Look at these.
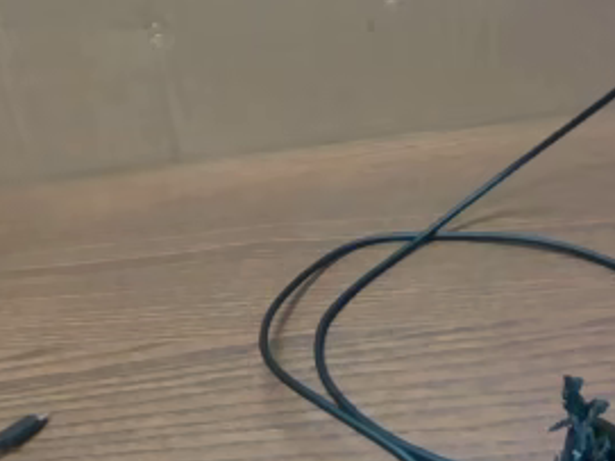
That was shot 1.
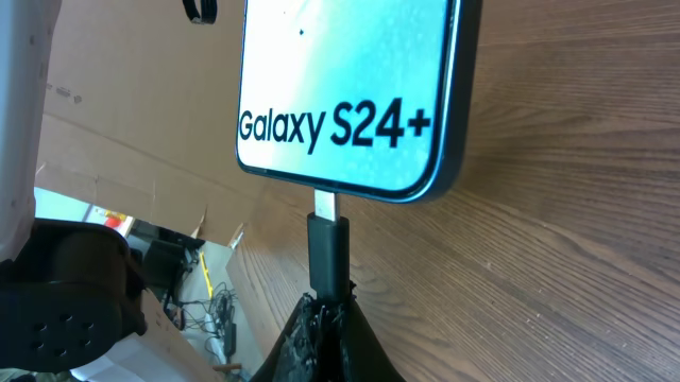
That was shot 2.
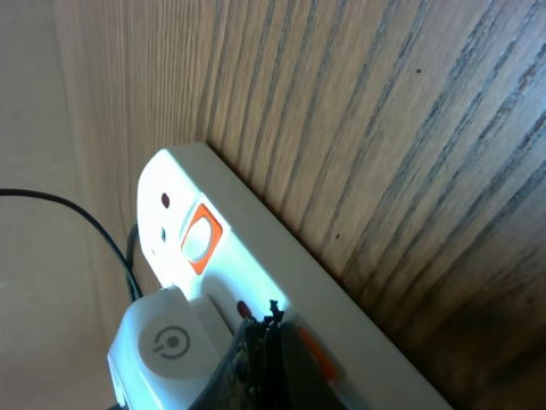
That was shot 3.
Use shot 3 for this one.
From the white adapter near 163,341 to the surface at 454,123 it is 8.8 centimeters.
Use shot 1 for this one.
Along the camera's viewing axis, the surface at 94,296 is 47.8 centimeters out.
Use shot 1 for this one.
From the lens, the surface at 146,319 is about 44.7 centimeters away.
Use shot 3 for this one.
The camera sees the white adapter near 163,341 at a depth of 9.9 centimeters.
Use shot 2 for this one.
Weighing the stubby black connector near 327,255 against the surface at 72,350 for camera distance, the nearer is the stubby black connector near 327,255.
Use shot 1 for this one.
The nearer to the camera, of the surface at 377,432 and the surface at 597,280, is the surface at 377,432.
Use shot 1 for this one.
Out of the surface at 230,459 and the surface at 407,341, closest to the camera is the surface at 230,459.
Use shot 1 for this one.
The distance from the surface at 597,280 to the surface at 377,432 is 16.3 centimeters.
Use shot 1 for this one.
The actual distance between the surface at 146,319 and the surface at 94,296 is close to 5.4 centimeters.
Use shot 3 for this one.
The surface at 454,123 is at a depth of 7.1 centimeters.
